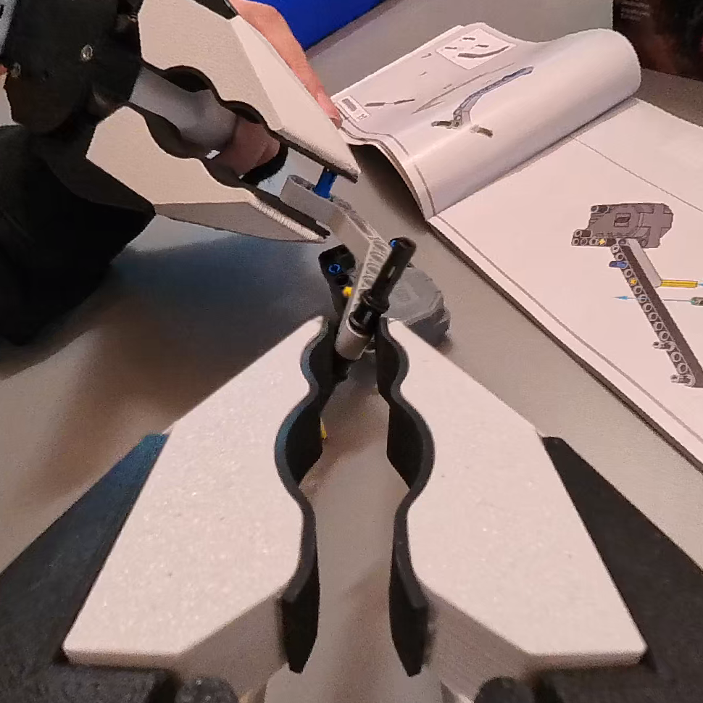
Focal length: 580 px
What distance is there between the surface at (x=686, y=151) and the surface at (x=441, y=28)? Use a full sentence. The vector from the surface at (x=686, y=151) to the surface at (x=441, y=28) has a length of 23.6 cm.
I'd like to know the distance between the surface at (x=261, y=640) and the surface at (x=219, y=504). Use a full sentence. The real-world distance between the surface at (x=261, y=640) and the surface at (x=219, y=504) is approximately 2.0 cm.
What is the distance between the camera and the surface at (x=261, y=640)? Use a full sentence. The camera is separated from the surface at (x=261, y=640) by 6.8 cm.
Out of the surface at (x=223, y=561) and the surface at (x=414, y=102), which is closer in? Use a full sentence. Between the surface at (x=223, y=561) and the surface at (x=414, y=102), the one more in the foreground is the surface at (x=223, y=561).
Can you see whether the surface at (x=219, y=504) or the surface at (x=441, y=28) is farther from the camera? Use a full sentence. Of the surface at (x=219, y=504) and the surface at (x=441, y=28), the one farther from the camera is the surface at (x=441, y=28).
